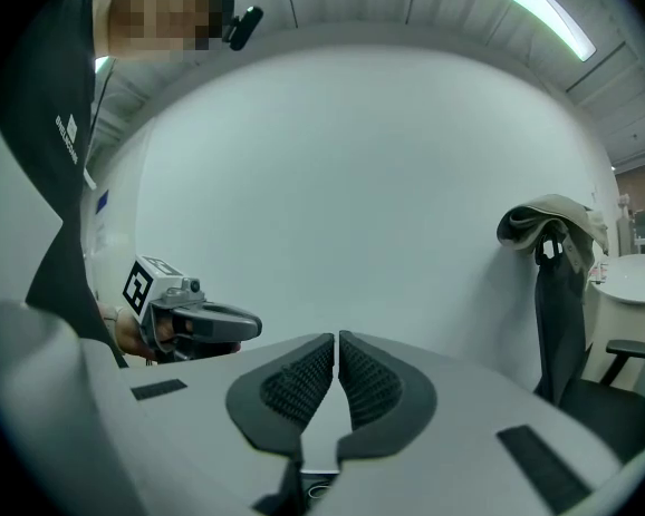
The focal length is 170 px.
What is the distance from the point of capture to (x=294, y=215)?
22.22 inches

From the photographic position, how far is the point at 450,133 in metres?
0.483

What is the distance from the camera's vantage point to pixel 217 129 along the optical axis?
1.947ft

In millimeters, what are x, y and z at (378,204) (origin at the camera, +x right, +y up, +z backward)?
(190, 181, -534)

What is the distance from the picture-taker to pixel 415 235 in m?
0.525

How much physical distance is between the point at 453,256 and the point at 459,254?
26 millimetres

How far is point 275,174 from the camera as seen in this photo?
1.856ft

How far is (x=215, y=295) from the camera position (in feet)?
2.002

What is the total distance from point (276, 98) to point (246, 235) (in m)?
0.619

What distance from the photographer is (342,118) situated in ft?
1.736

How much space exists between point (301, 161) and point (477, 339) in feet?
3.267

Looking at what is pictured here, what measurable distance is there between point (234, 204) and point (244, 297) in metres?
0.349

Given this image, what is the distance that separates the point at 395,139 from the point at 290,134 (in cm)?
40.2

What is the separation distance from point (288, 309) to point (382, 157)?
0.636m

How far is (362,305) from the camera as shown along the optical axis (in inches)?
21.76

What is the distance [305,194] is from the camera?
558mm

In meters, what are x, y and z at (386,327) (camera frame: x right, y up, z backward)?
(0.222, -0.245, -0.546)

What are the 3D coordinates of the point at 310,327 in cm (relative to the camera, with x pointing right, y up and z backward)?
(-4.2, -24.3, -57.2)
